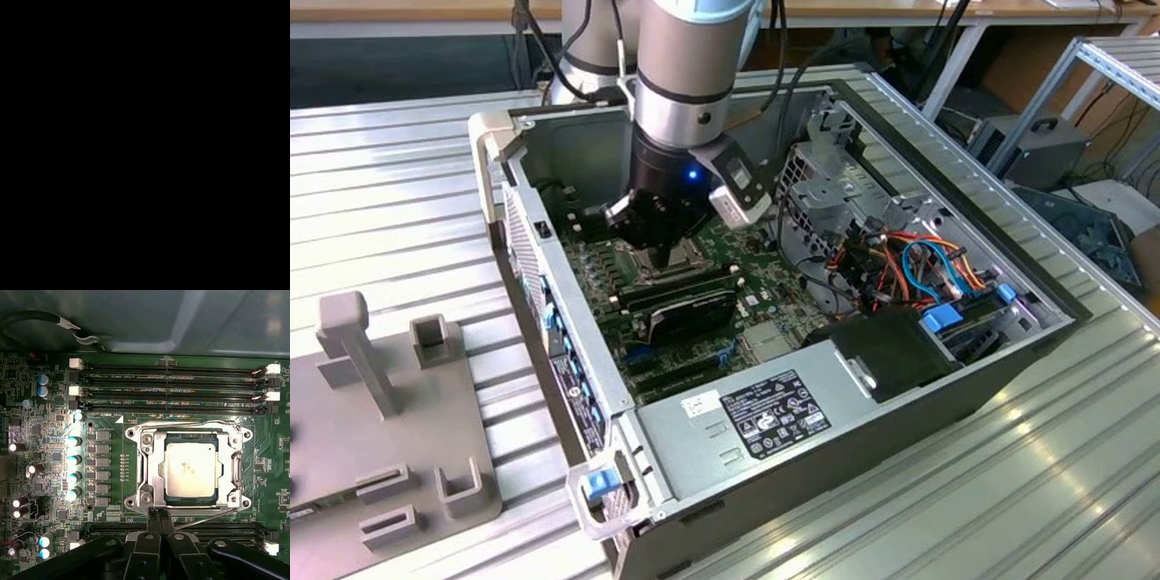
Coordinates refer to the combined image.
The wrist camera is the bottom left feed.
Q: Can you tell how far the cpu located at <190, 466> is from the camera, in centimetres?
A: Somewhere near 18.8 cm.
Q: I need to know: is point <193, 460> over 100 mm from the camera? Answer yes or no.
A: Yes.
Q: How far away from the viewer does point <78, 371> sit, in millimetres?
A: Somewhere near 186 mm.
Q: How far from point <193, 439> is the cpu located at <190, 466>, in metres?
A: It's about 0.022 m.
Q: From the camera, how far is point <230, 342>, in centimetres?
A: 17.2 cm from the camera.
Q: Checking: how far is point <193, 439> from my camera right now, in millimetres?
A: It's about 191 mm away.
